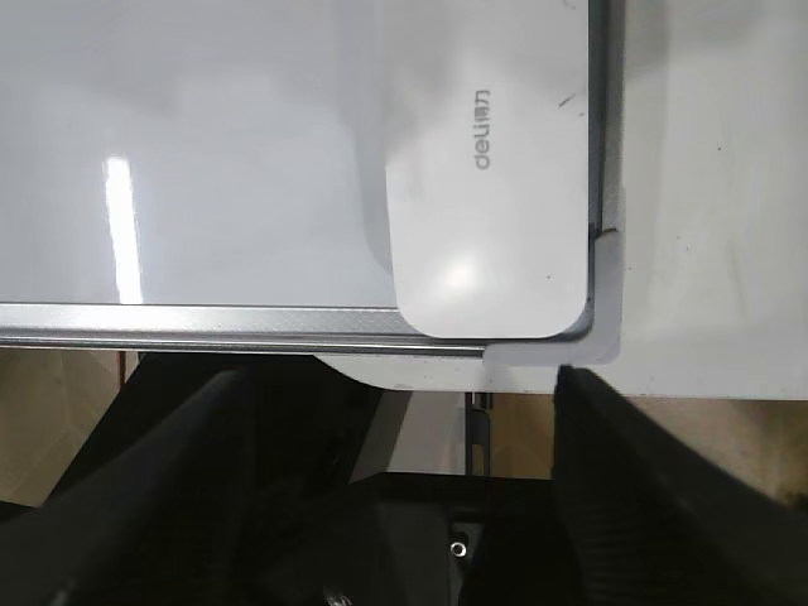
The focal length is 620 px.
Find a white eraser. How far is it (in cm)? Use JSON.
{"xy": [493, 177], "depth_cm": 18.4}
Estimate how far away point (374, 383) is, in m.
0.251
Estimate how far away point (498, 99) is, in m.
0.179
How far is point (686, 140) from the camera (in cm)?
21.5
